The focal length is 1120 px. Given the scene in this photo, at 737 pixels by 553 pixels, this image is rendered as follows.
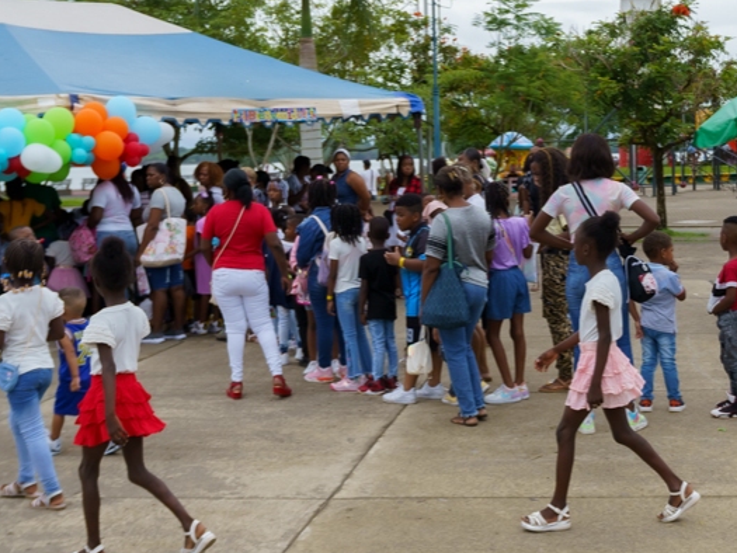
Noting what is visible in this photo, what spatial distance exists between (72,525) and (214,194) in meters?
6.12

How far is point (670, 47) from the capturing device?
59.7 feet

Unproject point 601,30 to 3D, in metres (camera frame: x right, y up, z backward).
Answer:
(4.08, 4.33, -19.22)

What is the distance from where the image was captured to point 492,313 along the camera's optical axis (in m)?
7.76

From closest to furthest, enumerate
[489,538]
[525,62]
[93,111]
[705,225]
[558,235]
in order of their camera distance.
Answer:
1. [489,538]
2. [558,235]
3. [93,111]
4. [525,62]
5. [705,225]

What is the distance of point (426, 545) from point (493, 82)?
1509cm

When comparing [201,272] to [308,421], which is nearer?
[308,421]

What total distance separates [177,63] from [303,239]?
20.8 ft

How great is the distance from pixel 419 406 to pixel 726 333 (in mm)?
2243

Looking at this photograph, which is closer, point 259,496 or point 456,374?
point 259,496

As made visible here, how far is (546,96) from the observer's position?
741 inches

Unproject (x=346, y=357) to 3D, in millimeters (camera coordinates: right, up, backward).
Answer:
(-171, -640, -8986)

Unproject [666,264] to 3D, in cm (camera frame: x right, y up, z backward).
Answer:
(193, 8, -710)

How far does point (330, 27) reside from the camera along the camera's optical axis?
2778cm

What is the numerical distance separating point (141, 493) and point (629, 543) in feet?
8.85

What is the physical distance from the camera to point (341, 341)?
9034 mm

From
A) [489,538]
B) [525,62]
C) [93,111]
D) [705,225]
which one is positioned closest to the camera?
[489,538]

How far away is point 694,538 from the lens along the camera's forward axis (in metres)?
4.97

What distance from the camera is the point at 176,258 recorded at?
10.8 m

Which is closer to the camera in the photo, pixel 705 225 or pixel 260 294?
pixel 260 294

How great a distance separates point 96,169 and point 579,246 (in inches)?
271

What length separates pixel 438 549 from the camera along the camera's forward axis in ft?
16.6

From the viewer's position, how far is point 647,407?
7374 mm
